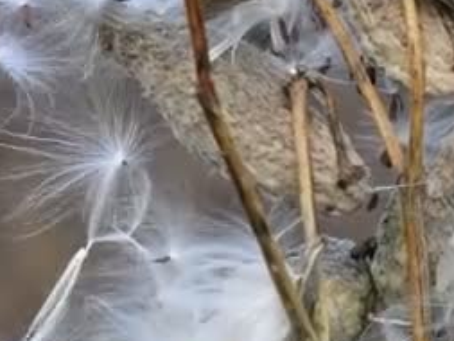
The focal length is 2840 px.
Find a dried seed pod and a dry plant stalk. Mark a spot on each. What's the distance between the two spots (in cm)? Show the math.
Dried seed pod: at (241, 112), depth ≈ 71.4 cm
Dry plant stalk: at (304, 157), depth ≈ 71.3 cm
Gap in the image plane ≈ 1.9 cm
Depth gap = 71.4 − 71.3 = 0.1 cm
Straight-line distance = √(gap in the image plane² + depth gap²) = √(1.9² + 0.1²) = 1.9 cm
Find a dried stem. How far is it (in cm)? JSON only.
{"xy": [356, 67], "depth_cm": 71.2}
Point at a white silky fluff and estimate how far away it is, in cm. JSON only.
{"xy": [88, 162], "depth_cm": 79.0}
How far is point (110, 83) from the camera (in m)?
0.762
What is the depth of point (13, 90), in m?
0.793
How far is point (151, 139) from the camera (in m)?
0.773
